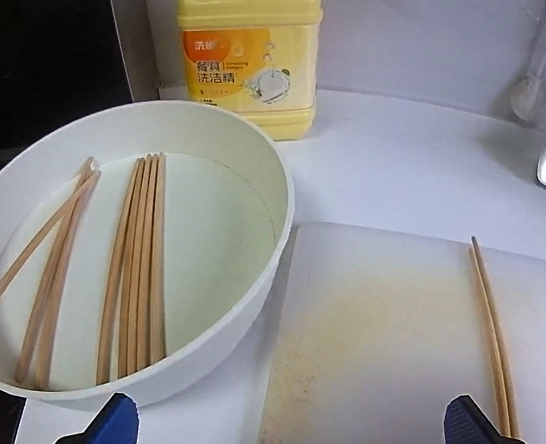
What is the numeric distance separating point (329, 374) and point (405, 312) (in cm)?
7.6

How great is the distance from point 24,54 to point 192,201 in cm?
29.5

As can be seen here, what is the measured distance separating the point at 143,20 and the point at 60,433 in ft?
1.407

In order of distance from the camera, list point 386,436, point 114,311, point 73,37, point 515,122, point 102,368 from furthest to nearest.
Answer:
1. point 515,122
2. point 73,37
3. point 114,311
4. point 102,368
5. point 386,436

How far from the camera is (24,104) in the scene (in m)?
0.408

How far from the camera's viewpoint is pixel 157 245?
0.969 feet

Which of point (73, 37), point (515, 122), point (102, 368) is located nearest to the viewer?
point (102, 368)

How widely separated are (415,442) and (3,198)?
1.312 feet

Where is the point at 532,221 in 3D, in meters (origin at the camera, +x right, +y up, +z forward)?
(0.283, 0.013, 0.354)

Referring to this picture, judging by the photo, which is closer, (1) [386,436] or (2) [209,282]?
(1) [386,436]

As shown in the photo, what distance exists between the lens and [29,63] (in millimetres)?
364

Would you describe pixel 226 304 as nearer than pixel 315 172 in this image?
Yes

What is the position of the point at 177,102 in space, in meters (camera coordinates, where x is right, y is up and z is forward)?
(-0.091, 0.117, 0.348)

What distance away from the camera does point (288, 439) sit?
20.6cm

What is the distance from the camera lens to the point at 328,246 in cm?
31.3

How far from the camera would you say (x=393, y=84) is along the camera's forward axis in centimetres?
43.8

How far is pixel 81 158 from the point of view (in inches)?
14.32

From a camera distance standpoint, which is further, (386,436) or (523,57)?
(523,57)

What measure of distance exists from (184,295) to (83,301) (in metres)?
0.083

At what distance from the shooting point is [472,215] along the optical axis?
1.168 feet

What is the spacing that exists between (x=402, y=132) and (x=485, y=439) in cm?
43.2

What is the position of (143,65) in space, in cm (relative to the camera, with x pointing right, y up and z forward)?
(-15.5, 19.4, 42.1)

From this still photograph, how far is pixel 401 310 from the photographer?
0.879 feet
